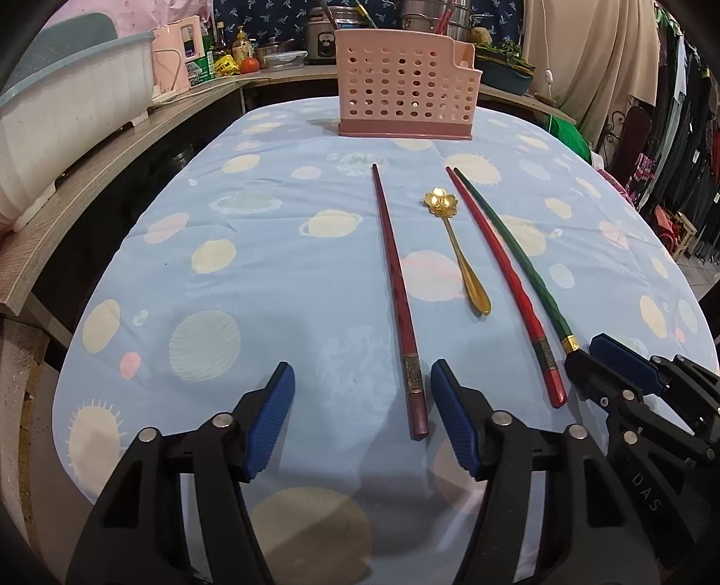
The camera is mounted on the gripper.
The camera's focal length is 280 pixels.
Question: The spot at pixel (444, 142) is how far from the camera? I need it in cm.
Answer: 30 centimeters

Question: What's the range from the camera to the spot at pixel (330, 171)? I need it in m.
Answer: 0.25 meters

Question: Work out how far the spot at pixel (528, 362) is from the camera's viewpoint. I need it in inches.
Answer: 5 inches

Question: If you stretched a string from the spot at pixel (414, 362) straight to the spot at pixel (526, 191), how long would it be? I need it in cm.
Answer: 23 centimeters

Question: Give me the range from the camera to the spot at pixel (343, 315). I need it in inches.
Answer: 6 inches

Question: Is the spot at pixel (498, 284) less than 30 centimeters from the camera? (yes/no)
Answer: yes

